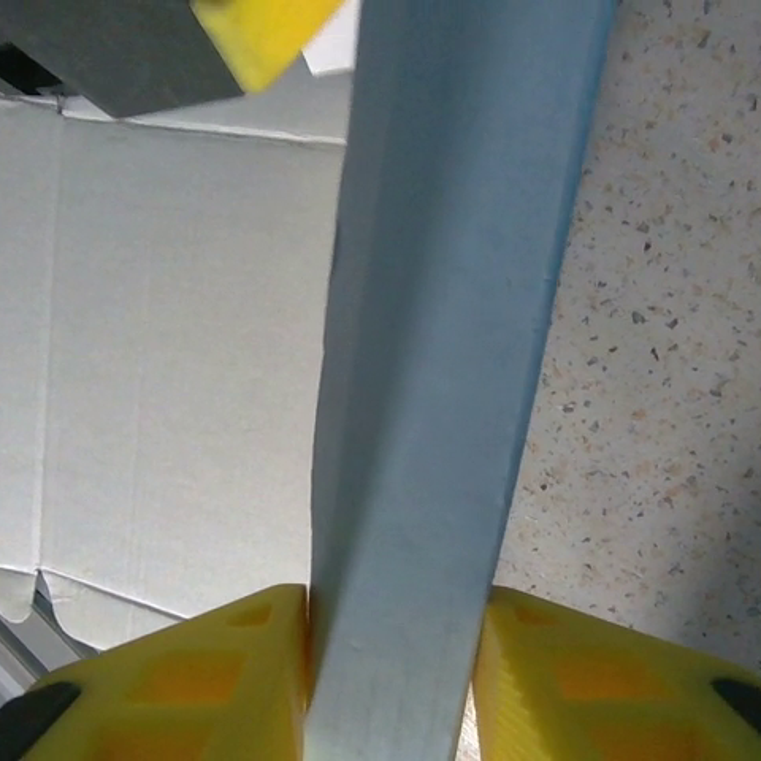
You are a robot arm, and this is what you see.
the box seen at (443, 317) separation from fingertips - 5 cm.
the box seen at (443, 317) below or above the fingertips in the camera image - Above.
